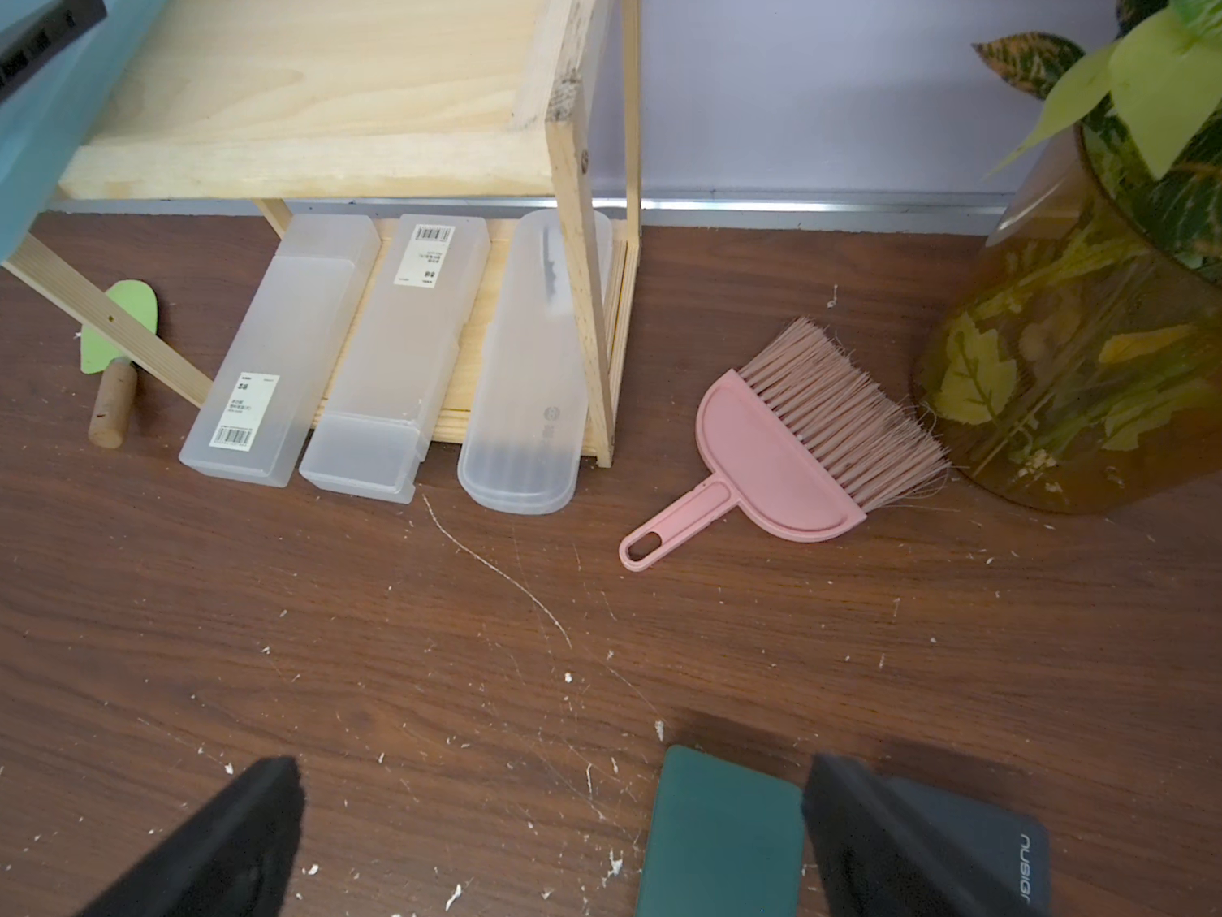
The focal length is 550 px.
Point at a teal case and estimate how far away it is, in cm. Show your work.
Pixel: (726, 837)
Endpoints: (646, 854), (799, 882)
Size in pixels = √((799 − 646)² + (882 − 854)²) = 156 px
Actual size ≈ 7.1 cm
Depth = focal length × actual size / size in pixels = 550 × 7.1 / 156 = 25.0 cm
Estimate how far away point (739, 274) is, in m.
0.422
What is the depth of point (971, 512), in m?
0.330
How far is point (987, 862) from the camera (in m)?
0.247
